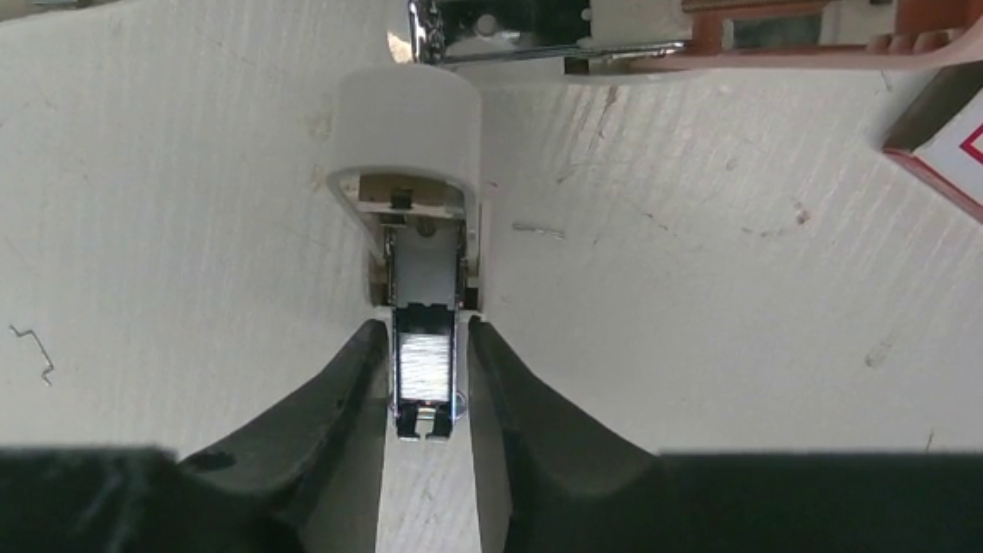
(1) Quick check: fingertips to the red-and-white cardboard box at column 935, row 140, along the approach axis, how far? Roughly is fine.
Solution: 2 centimetres
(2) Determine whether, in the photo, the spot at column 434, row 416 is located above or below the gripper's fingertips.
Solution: below
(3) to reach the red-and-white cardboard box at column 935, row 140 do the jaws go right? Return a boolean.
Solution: true
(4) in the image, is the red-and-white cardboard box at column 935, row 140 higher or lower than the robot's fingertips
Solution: higher
